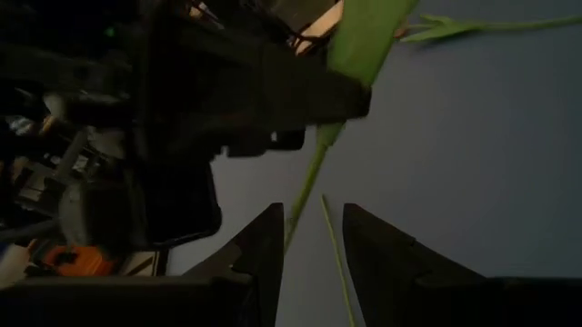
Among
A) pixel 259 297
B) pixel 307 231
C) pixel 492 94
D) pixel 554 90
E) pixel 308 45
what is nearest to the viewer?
pixel 259 297

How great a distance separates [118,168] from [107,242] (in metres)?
0.036

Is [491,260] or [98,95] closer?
[98,95]

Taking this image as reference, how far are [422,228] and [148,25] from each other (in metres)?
0.276

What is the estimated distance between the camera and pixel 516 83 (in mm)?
298

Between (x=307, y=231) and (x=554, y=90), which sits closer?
(x=554, y=90)

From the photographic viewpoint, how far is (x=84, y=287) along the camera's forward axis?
0.114 ft

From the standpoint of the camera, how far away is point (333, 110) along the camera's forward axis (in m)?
0.098

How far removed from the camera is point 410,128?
35.4 cm

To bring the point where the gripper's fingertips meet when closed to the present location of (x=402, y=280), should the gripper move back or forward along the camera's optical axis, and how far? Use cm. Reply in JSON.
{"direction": "back", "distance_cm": 4.3}

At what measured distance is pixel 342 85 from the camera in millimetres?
94

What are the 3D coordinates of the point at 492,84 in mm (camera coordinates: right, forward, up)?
(215, 314, 88)

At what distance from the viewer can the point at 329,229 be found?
0.355 meters

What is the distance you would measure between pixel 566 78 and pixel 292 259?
0.336 metres

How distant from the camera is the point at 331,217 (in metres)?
0.363

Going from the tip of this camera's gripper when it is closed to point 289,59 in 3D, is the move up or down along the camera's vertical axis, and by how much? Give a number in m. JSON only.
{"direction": "up", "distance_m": 0.054}

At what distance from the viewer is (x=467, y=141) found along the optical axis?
0.985 ft

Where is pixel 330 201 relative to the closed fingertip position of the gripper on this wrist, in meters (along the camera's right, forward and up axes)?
(0.038, 0.267, -0.026)

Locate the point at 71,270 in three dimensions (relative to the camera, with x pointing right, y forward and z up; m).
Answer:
(-1.709, 2.249, -0.805)

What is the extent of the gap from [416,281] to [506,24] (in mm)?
406

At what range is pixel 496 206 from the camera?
253 millimetres

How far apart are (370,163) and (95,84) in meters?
0.311

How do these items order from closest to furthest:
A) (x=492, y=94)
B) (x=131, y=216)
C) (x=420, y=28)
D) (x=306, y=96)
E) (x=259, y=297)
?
(x=259, y=297) → (x=306, y=96) → (x=131, y=216) → (x=492, y=94) → (x=420, y=28)

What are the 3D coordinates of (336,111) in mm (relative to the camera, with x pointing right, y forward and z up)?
(14, 97, 18)

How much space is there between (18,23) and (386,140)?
0.341m

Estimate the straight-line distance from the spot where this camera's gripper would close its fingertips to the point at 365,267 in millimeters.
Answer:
26

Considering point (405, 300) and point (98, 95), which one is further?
point (98, 95)
